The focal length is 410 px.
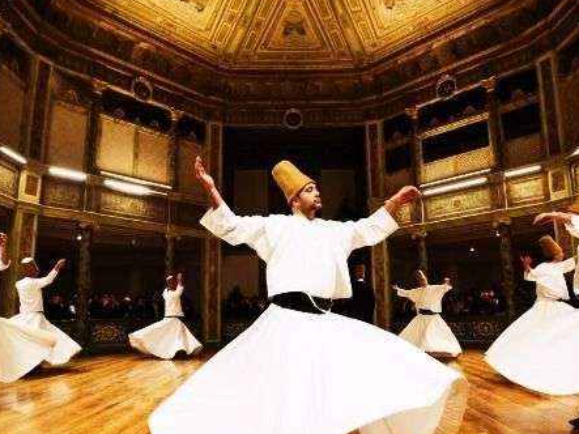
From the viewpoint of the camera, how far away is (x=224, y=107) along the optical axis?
12003 mm

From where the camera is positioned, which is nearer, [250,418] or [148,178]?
[250,418]

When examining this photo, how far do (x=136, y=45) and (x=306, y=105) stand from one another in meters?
4.59

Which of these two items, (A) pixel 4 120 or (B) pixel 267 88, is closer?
(A) pixel 4 120

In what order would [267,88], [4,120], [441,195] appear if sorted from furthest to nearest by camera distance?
[267,88]
[441,195]
[4,120]

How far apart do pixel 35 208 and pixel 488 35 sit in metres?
10.6

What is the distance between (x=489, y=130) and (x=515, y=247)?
16.8 ft

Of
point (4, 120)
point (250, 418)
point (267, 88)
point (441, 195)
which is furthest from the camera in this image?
point (267, 88)

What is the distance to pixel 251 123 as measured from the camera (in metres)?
12.0

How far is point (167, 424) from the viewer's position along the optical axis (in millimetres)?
1884

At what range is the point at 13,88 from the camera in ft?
27.2

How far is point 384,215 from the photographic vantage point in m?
2.25

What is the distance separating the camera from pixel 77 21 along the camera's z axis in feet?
31.3

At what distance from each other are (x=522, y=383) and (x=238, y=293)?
9.11 meters

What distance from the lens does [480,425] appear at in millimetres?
2718

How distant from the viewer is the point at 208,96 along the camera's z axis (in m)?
11.8

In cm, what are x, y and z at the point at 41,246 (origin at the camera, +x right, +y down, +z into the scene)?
(-808, 100, 1358)

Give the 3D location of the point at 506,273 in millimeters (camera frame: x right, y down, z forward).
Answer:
(4833, 1284, 8985)

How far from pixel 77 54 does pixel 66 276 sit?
8367 millimetres

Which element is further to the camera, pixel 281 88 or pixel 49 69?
pixel 281 88

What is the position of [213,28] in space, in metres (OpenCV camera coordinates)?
(-1.81, -4.50, 10.38)

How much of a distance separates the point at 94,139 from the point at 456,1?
28.5 ft

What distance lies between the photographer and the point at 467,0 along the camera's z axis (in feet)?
30.9
